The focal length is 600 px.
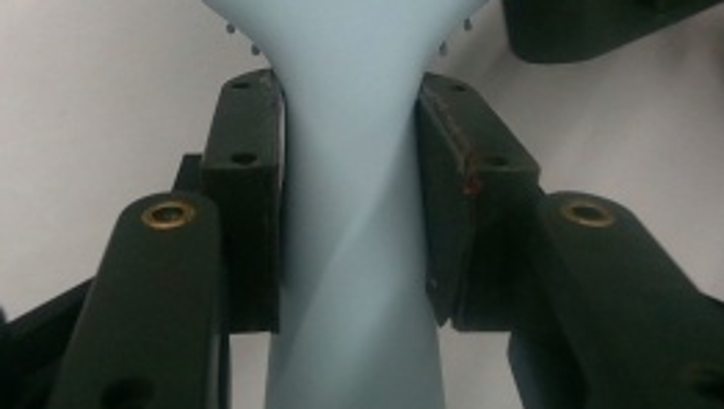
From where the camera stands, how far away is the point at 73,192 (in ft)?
0.556

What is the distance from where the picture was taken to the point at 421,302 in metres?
0.095

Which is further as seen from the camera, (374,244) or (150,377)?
(374,244)

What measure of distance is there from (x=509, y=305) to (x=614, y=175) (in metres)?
0.126

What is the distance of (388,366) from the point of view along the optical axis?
89 mm

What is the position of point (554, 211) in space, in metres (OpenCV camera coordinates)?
(0.024, 0.001, 0.079)

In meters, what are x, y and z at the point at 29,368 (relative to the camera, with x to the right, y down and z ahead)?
(-0.037, 0.018, 0.065)

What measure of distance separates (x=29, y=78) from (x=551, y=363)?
6.96 inches

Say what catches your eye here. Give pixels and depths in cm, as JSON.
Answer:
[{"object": "hairbrush", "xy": [349, 9], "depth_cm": 8.9}]

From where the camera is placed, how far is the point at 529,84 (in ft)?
0.664

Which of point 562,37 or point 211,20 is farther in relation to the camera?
point 211,20

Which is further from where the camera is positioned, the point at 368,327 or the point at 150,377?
the point at 368,327

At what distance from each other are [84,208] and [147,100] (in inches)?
1.54

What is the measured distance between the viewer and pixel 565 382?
0.227 feet

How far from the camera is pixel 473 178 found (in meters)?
0.078

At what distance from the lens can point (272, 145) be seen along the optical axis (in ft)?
0.274

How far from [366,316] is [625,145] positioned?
141 mm

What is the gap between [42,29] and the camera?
187mm
